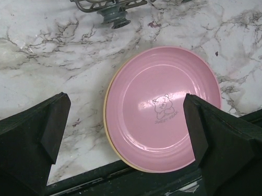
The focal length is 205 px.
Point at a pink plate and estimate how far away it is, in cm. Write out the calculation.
Location: (162, 108)
Edge pixels: (131, 166), (187, 51)
Size in pixels = sqrt((187 - 131)**2 + (166 - 51)**2) = 128 px
Actual size ~ 19.9 cm
Distance from the camera = focal length * actual size / size in pixels = 205 * 19.9 / 128 = 31.9 cm
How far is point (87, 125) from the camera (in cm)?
30.9
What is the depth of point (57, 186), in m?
0.293
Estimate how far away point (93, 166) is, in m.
0.312
